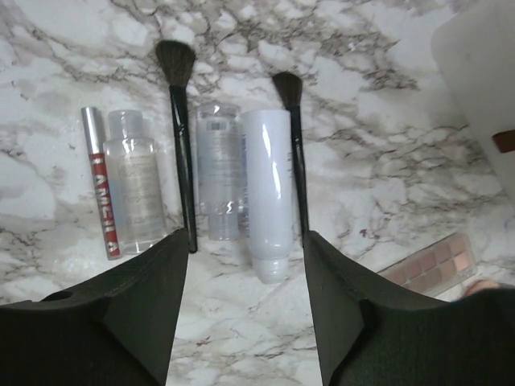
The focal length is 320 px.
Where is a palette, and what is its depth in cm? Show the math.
Location: (438, 267)
Edge pixels: (420, 250), (441, 292)
Apparent size = √((441 - 420)² + (292 - 250)²) = 47 px
Physical size ≈ 5.5 cm
Distance = focal length · physical size / apparent size = 320 · 5.5 / 47 = 37.4 cm
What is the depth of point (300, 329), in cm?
33.0
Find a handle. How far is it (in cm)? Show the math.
Location: (178, 92)
Edge pixels: (177, 86), (192, 253)
Apparent size = √((192 - 177)² + (253 - 86)²) = 168 px
Physical size ≈ 15.1 cm
Distance = focal length · physical size / apparent size = 320 · 15.1 / 168 = 28.8 cm
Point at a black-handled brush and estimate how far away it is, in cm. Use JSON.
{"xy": [175, 56], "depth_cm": 27.6}
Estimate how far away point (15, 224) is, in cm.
26.7
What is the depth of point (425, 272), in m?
0.354
